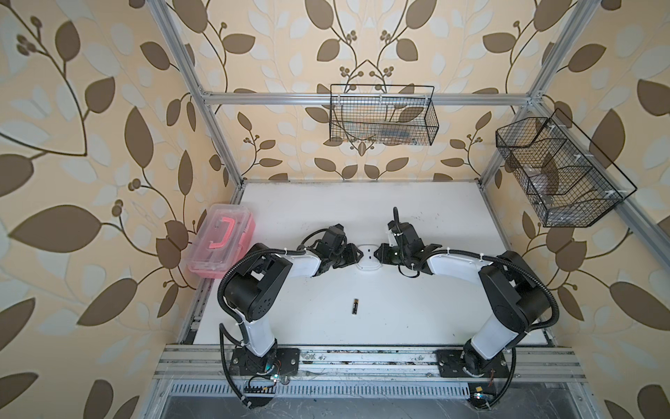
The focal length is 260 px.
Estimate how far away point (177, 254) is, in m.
0.848
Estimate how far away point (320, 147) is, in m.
1.115
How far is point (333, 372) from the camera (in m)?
0.741
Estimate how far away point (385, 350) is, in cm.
78.3
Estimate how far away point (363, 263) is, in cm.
92.2
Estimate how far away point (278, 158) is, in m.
1.168
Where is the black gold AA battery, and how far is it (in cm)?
(356, 305), 85.3 cm
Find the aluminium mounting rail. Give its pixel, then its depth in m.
(174, 364), 0.762 m
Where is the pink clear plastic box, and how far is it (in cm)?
(226, 231), 91.2 cm
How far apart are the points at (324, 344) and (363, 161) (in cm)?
75.4
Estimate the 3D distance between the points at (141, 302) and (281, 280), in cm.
47.7
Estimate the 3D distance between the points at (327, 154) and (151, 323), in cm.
84.1
